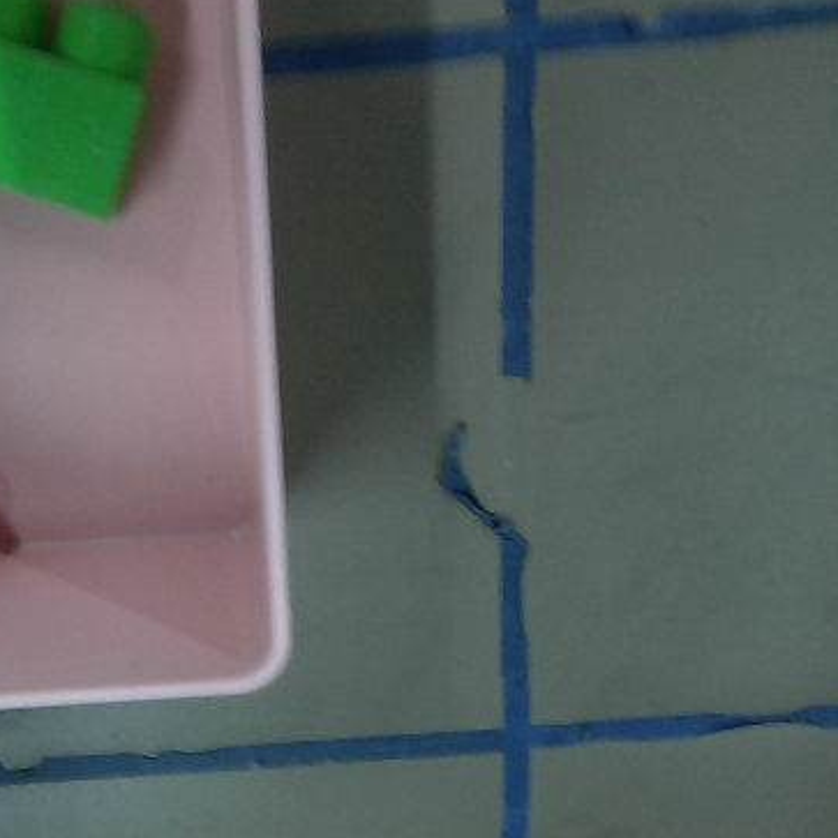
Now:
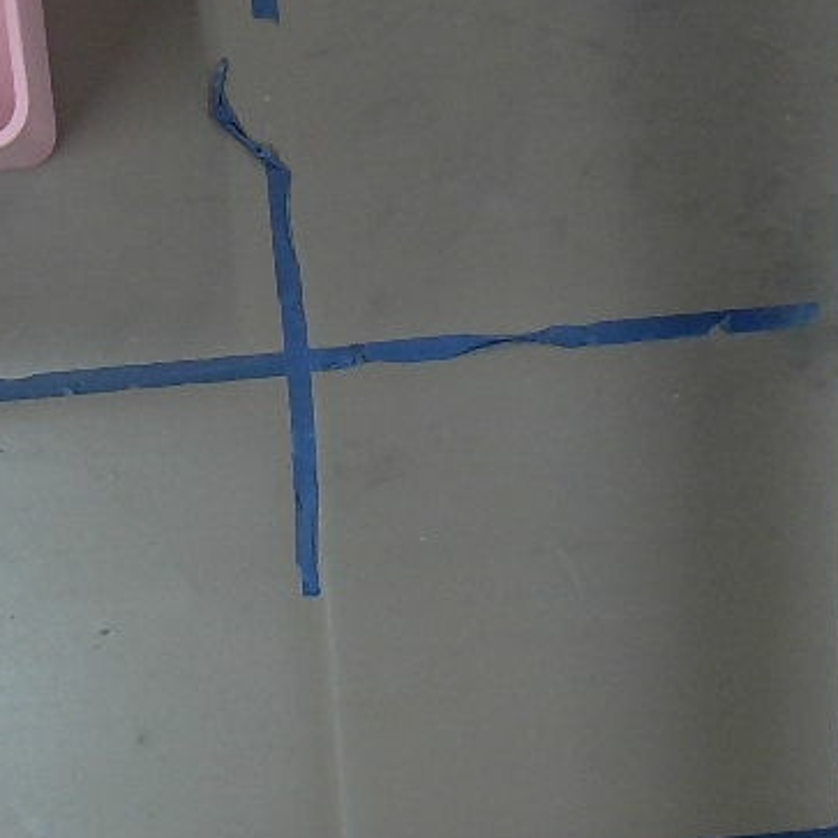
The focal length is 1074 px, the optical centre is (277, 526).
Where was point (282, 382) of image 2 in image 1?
[498, 758]
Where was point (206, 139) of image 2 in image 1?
[432, 508]
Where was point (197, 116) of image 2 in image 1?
[424, 483]
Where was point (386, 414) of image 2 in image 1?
[612, 792]
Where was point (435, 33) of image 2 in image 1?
[716, 395]
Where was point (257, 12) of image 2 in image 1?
[506, 370]
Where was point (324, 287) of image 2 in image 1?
[555, 664]
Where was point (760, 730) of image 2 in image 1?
out of view
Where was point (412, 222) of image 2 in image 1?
[664, 599]
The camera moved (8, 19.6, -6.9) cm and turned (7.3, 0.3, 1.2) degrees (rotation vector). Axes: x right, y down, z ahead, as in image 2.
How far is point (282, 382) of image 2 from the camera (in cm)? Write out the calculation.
Match in image 1: (498, 758)
Lens distortion: small
With the camera's turn undone = (498, 758) rotated by (-7.3, -0.3, -1.2) degrees = (507, 901)
Shift in y = 901 - 382 = 519 px
Pixels from centre = 901 - 526 = 375 px
Depth = (focal length * move down - pixels from centre * move ahead) / shift = (1074 * 19.6 - 375 * (-6.9)) / 519 = (21050.4 - (-2587.5)) / 519 = 23637.9 / 519 = 45.5 cm
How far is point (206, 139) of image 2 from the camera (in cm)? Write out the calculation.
Match in image 1: (432, 508)
Lens distortion: small
With the camera's turn undone = (432, 508) rotated by (-7.3, -0.3, -1.2) degrees = (428, 642)
Shift in y = 642 - 139 = 503 px
Pixels from centre = 642 - 526 = 116 px
Depth = (focal length * move down - pixels from centre * move ahead) / shift = (1074 * 19.6 - 116 * (-6.9)) / 503 = (21050.4 - (-800.4)) / 503 = 21850.8 / 503 = 43.4 cm
